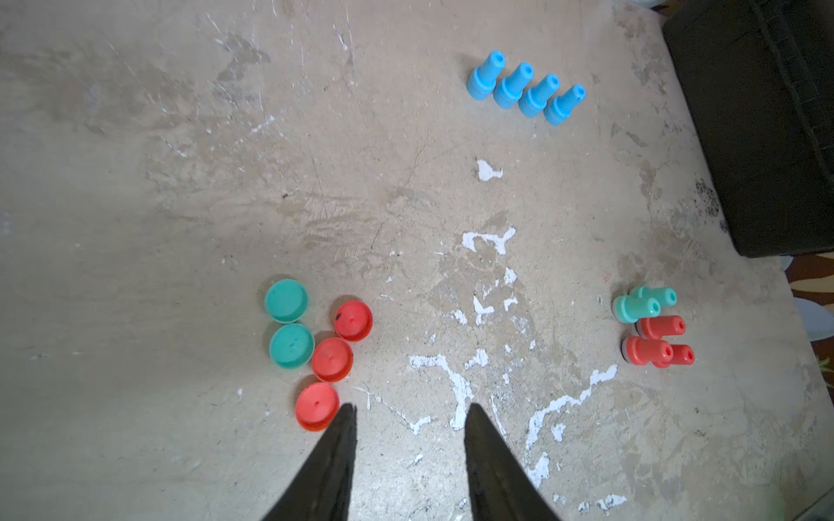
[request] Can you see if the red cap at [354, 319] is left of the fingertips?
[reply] yes
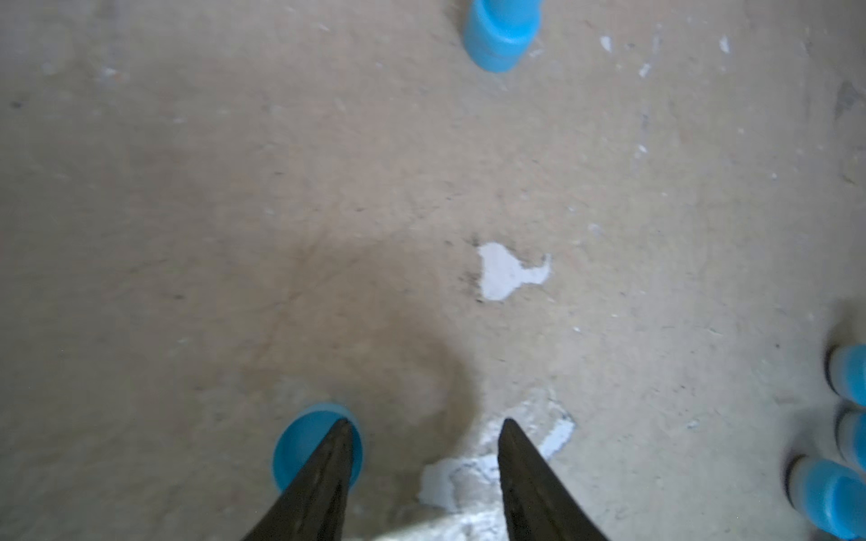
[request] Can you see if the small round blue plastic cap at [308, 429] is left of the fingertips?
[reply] yes
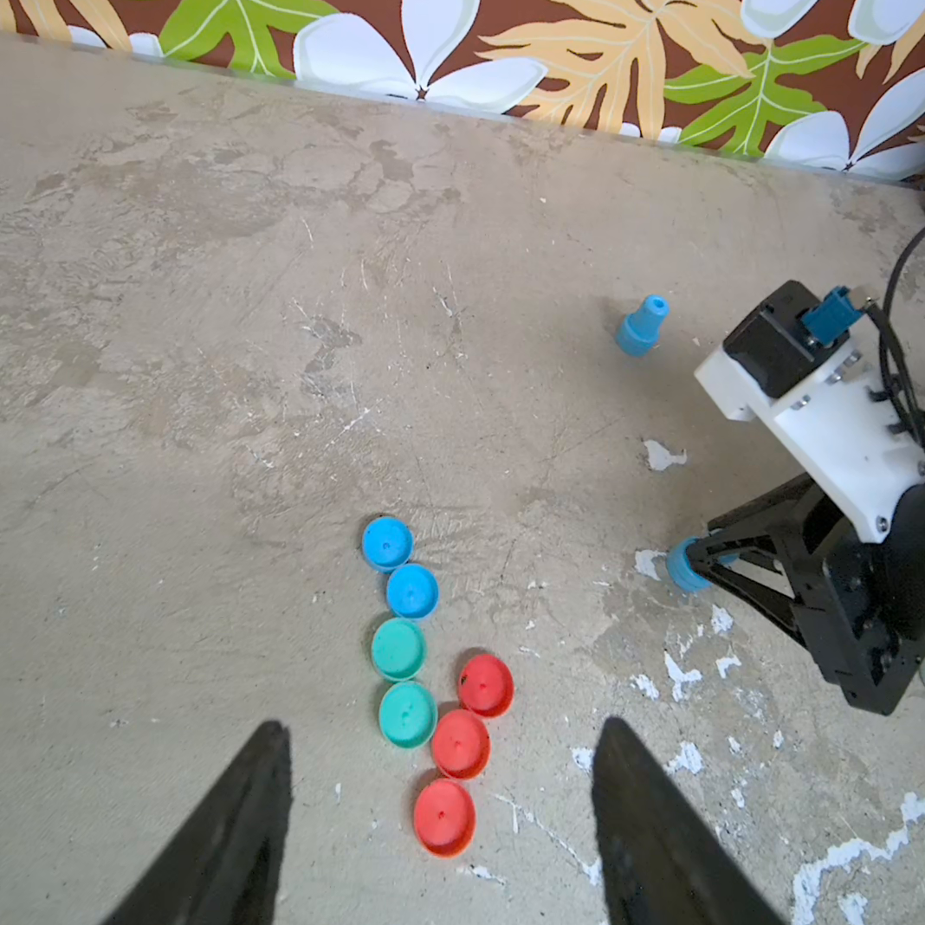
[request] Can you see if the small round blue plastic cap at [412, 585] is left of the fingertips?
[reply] yes
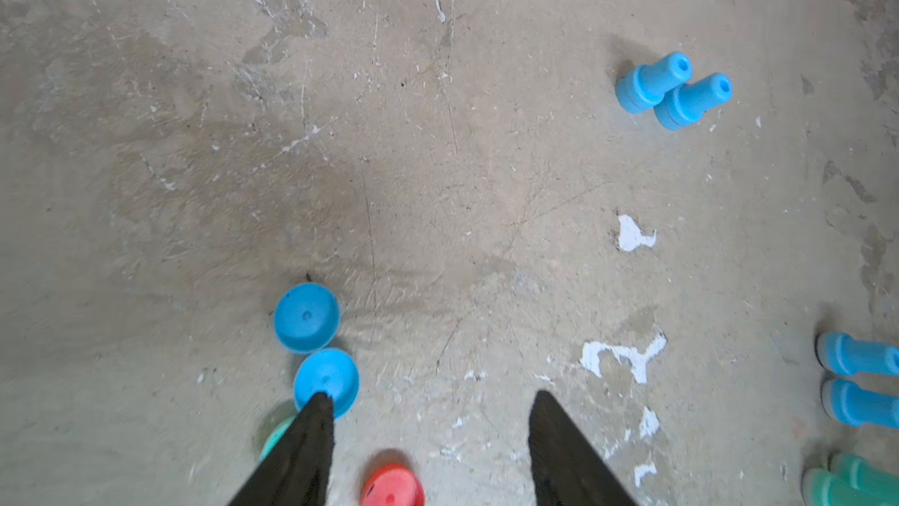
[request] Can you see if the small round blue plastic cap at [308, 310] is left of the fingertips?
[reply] yes
